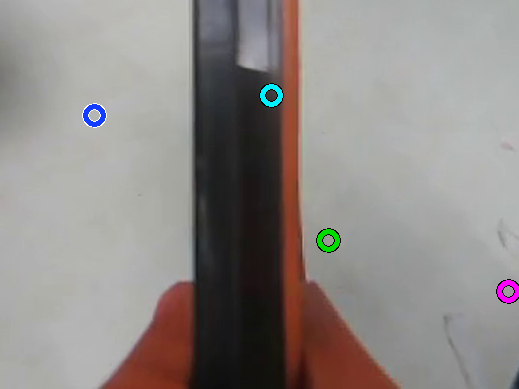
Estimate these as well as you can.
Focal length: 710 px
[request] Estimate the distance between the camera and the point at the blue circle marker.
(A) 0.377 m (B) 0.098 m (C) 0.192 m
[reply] A
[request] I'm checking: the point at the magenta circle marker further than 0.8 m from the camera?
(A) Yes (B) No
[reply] B
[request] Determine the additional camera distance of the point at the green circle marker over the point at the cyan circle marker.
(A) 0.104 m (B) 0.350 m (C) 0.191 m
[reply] B
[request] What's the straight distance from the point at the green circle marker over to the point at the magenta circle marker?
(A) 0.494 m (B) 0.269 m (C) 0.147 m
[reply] C
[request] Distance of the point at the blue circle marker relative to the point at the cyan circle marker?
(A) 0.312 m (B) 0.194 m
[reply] A
